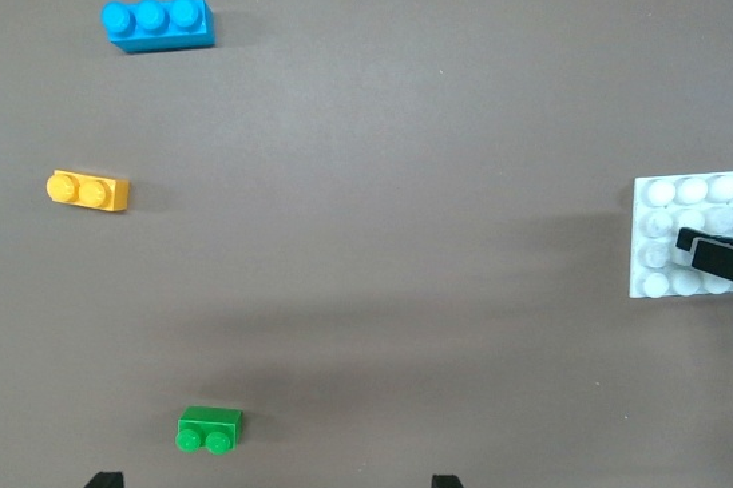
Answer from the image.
[request] In the camera view, which side of the green two-stud brick at (206,427), right or left, faces away from the gripper?
[reply] Left
[request] Which direction of camera yaw, left or right, would bring the block at (179,23) closer to the middle of the image?
[reply] Left
[request] Which side of centre would the green two-stud brick at (206,427) appear on in a copy of this photo wrongly mirrored left-to-right once, right or left?
[reply] Right
